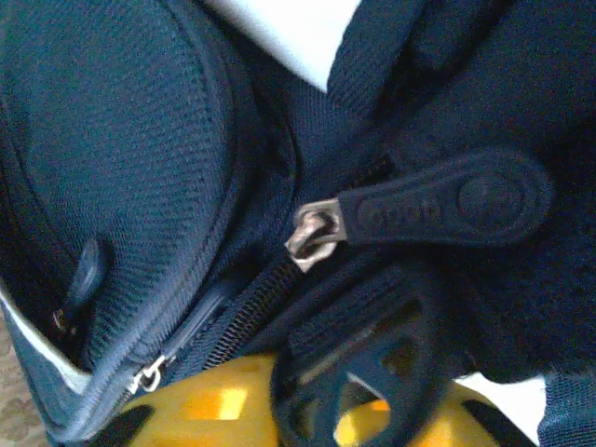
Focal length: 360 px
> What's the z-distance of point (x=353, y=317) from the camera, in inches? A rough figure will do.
Around 3in.
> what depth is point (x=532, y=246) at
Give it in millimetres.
Somewhere near 72mm.
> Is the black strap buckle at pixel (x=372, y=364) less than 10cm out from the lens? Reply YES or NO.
YES
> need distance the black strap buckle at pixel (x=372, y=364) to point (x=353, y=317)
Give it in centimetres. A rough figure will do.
They're about 1cm apart.
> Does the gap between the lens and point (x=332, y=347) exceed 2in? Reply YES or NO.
YES
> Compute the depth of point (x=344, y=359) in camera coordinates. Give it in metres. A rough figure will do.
The depth is 0.07m.
